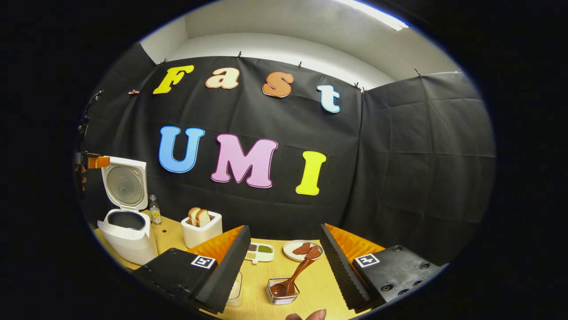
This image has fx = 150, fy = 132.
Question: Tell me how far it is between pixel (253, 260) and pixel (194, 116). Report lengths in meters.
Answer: about 0.92 m

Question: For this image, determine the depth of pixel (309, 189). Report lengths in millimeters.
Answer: about 887 mm

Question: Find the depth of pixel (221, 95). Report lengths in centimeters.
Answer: about 75 cm

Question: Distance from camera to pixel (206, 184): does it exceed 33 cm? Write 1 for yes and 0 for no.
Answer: 1

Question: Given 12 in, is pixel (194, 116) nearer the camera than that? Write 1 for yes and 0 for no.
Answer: 0

